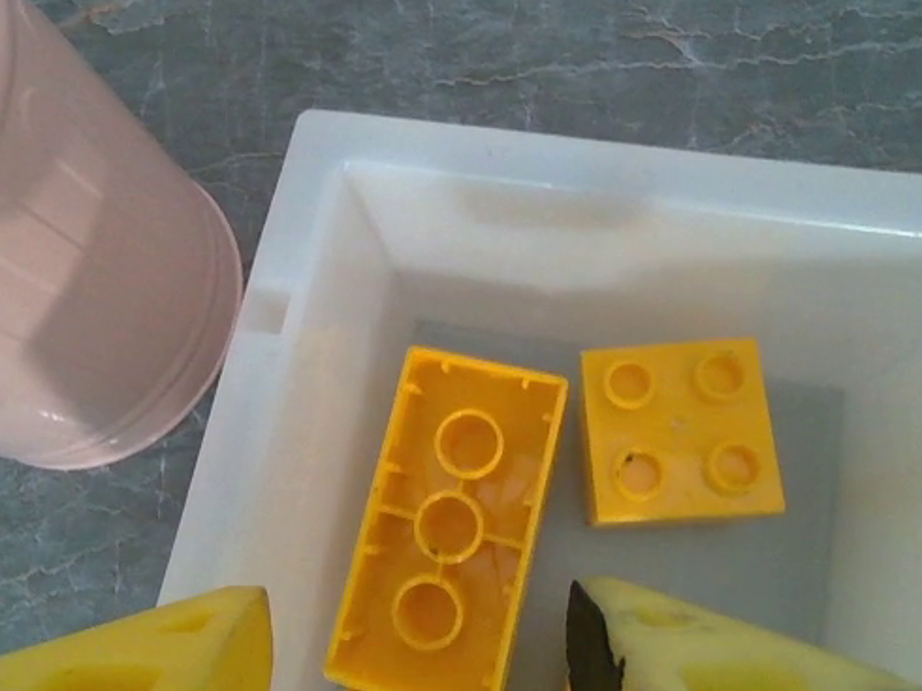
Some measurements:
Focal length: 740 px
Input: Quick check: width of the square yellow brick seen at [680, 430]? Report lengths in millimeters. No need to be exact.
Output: 31
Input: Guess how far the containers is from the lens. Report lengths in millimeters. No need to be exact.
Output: 111
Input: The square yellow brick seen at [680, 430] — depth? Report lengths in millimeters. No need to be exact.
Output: 129
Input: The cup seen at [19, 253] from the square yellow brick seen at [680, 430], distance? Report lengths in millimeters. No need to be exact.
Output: 116
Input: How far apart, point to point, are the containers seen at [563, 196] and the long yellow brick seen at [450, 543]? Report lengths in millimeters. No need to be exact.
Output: 67
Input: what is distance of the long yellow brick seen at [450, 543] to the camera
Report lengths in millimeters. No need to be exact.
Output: 138
